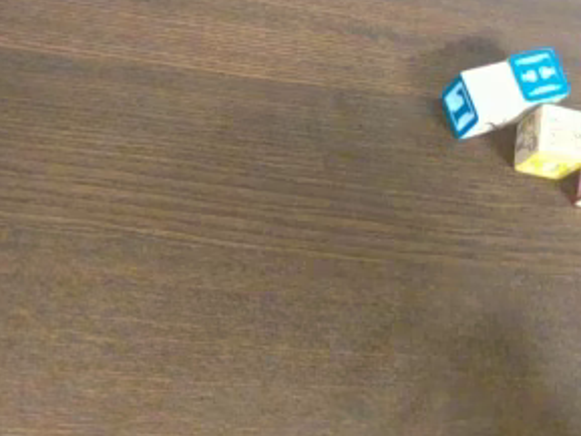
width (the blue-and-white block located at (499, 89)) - 3 centimeters.
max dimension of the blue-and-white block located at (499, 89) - 7 centimeters.
